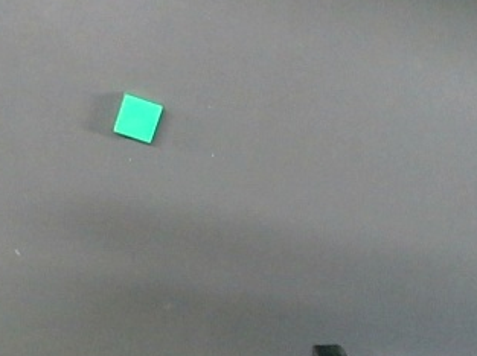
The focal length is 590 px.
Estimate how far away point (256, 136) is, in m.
0.58
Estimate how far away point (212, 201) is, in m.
0.59
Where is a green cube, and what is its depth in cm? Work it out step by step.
Pixel: (137, 117)
Endpoints: (119, 112), (157, 125)
Size in the image = sqrt((157 - 119)^2 + (125 - 112)^2) = 40 px
Actual size ≈ 3.5 cm
Depth = focal length * actual size / size in the image = 590 * 3.5 / 40 = 51.6 cm
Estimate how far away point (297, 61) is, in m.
0.57
